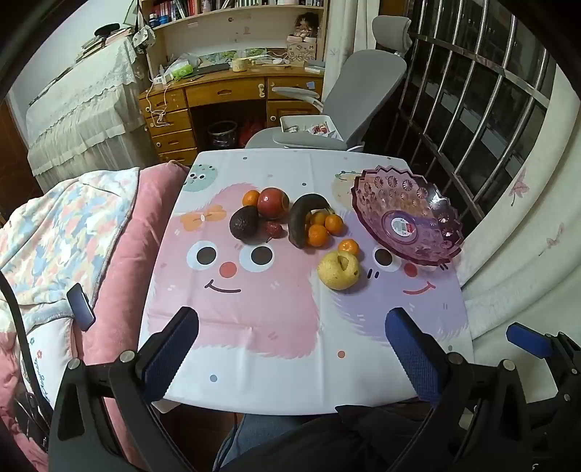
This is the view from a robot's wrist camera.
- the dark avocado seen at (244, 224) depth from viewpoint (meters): 0.411
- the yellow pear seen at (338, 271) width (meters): 0.072
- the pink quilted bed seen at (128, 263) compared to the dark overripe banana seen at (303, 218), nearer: dark overripe banana
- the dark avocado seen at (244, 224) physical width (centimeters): 5.7
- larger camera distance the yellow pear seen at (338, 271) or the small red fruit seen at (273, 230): small red fruit
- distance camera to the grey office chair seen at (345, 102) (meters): 0.760
